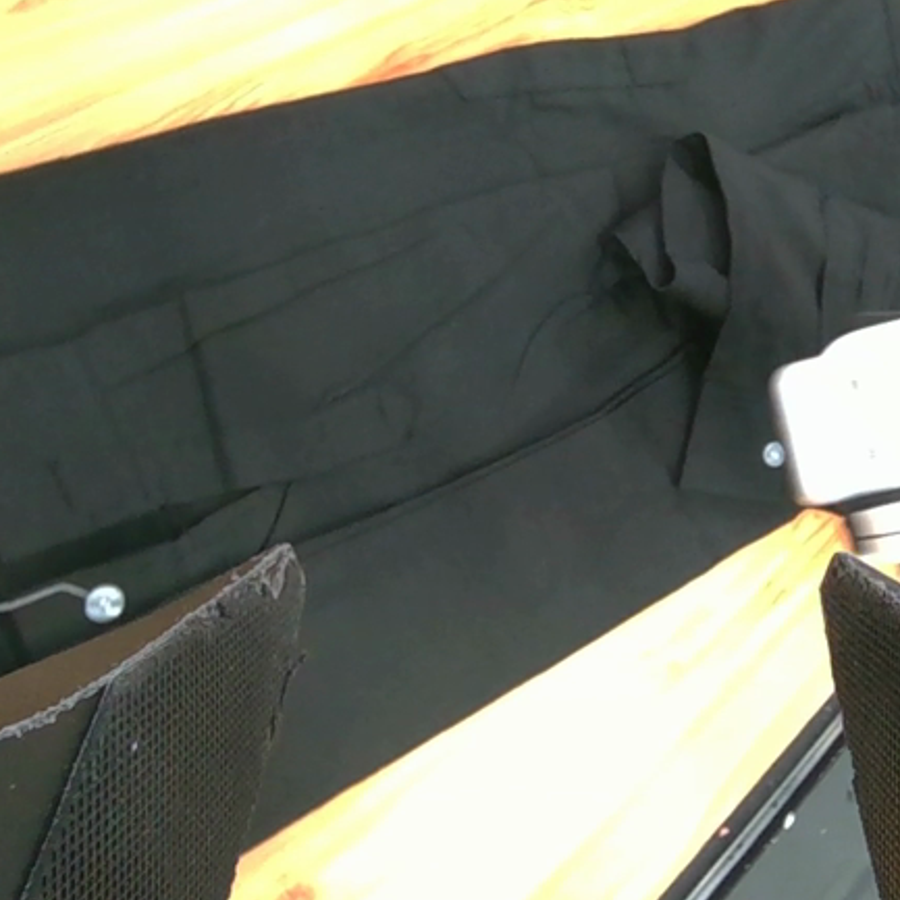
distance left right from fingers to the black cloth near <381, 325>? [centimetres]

7.6 left

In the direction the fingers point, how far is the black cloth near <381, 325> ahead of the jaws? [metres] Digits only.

0.196

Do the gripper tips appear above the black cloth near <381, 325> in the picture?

no

